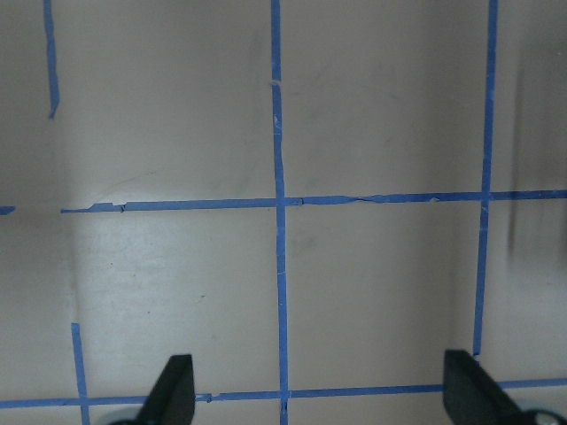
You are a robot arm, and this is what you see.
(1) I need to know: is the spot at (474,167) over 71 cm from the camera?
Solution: no
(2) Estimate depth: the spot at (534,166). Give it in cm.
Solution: 47.2 cm
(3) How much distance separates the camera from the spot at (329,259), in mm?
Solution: 483 mm
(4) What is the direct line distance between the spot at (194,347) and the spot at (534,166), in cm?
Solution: 45.1 cm
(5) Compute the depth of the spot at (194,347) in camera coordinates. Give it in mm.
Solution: 496 mm
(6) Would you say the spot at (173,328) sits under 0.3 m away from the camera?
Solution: no
